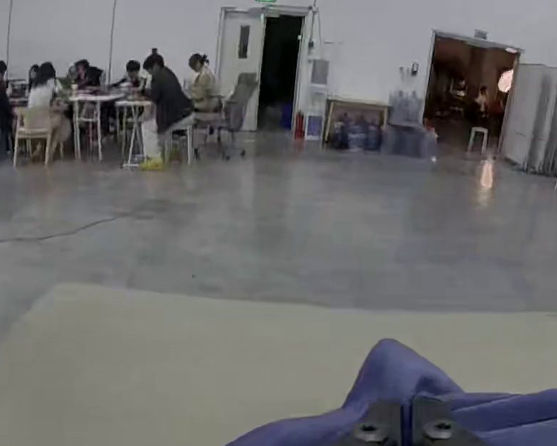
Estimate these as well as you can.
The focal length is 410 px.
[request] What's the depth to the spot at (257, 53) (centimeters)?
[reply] 645.6 centimeters
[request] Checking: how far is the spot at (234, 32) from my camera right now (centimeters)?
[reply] 636.7 centimeters
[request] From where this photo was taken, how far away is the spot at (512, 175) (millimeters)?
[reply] 5508 millimeters
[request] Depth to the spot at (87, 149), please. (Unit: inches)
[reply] 209.9 inches
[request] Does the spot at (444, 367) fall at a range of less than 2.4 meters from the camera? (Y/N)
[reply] Y
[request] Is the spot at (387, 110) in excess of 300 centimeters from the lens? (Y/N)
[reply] Y
